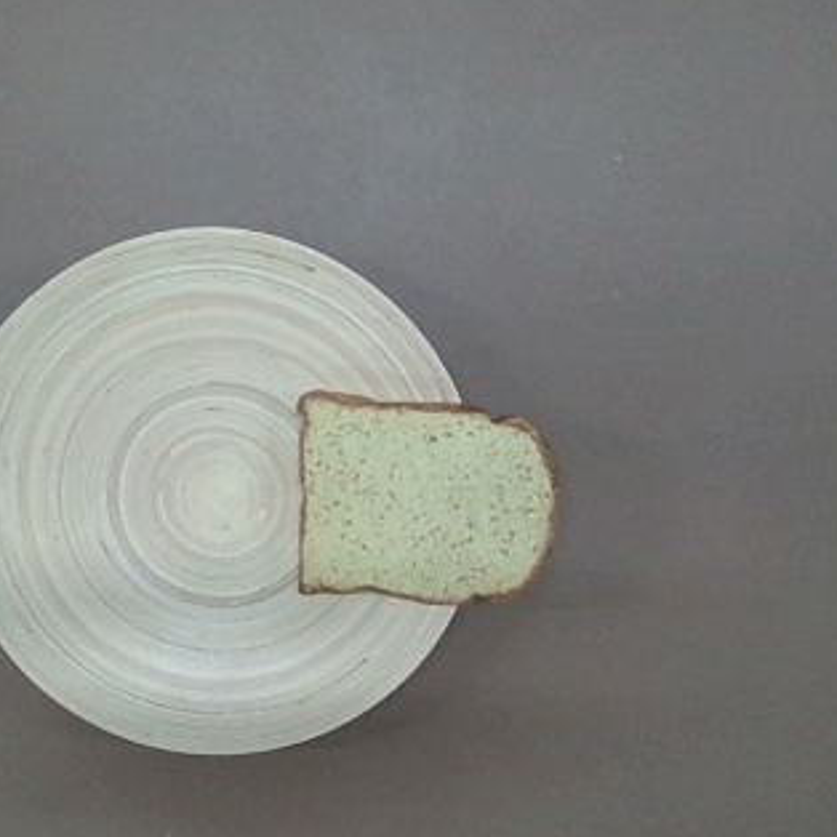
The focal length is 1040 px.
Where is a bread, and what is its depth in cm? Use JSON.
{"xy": [430, 499], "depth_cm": 56.2}
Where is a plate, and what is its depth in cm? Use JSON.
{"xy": [126, 483], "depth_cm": 60.7}
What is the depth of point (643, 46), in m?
0.567
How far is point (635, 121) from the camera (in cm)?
57.4
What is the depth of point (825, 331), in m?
0.594
